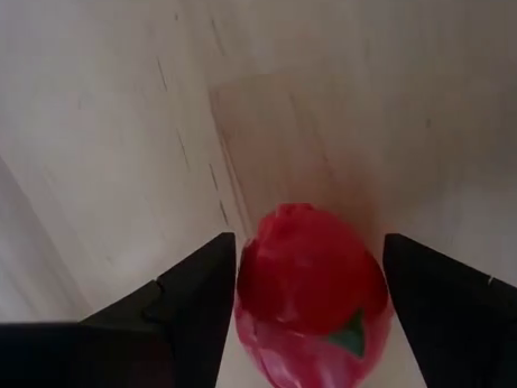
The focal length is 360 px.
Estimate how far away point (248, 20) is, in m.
0.101
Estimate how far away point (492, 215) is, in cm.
10.8
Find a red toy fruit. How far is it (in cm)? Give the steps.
Pixel: (311, 286)
Endpoints: (237, 295), (388, 295)
Apparent size = 388 − 237 = 151 px
Physical size ≈ 4.2 cm
Distance from the camera = focal length × physical size ÷ apparent size = 360 × 4.2 ÷ 151 = 10.0 cm
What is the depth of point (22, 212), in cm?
17.3
